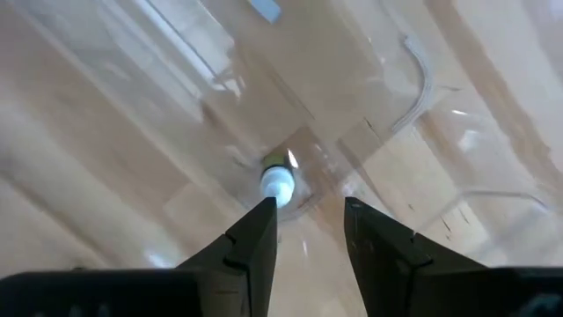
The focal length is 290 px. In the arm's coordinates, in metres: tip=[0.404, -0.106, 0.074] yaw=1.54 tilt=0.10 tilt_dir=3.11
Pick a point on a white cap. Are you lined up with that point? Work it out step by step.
White cap: pixel (278, 181)
Where the gripper would land: (302, 157)
Error right in the image ≈ -0.015 m
Error up in the image ≈ -0.002 m
Image right, in the arm's axes = (cos(yaw), sin(yaw)) = (cos(1.54), sin(1.54)) = (0.031, 1.000)
Image up, in the arm's axes = (-sin(yaw), cos(yaw)) = (-1.000, 0.031)
Move = error right * image right + error up * image up = -0.015 * (0.031, 1.000) + (-0.002) * (-1.000, 0.031) = (0.002, -0.015) m
New position = tip + move = (0.404, -0.106) + (0.002, -0.015) = (0.406, -0.121) m
Length of the move = sqrt(0.002^2 + (-0.015)^2) = 0.015 m
Lined up (within 0.02 m)? 0.015 < 0.02, so yes
